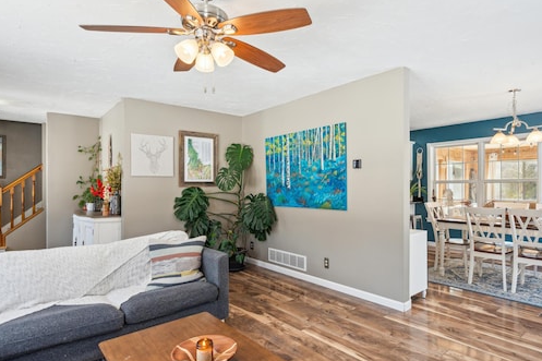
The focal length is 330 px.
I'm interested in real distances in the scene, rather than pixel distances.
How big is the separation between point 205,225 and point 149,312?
226cm

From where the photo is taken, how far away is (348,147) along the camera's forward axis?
3.83m

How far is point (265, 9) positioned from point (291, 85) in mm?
1702

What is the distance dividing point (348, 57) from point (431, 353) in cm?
259

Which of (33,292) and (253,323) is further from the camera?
(253,323)

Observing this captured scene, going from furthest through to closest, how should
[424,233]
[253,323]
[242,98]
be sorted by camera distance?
[242,98] → [424,233] → [253,323]

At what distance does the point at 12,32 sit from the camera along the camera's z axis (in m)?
2.61

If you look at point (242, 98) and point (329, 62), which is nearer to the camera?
point (329, 62)

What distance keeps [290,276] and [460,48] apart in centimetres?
339

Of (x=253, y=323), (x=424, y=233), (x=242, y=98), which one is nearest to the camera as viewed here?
(x=253, y=323)

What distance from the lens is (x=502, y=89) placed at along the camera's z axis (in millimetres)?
4025

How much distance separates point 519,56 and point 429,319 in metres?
2.61

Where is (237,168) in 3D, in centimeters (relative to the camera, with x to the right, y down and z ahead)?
(-51, -18, 509)

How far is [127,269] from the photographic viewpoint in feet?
9.57

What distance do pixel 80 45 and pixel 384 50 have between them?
260cm

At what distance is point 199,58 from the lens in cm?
195

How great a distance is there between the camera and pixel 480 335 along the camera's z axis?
2687mm

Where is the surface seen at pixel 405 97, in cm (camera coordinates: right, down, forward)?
(138, -85, 329)

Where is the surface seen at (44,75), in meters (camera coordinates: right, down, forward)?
(-2.42, -1.12, 3.63)

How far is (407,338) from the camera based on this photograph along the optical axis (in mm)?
2676

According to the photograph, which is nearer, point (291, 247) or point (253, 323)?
point (253, 323)

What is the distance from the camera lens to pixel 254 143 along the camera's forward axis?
5310mm

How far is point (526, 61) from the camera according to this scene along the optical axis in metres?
3.07
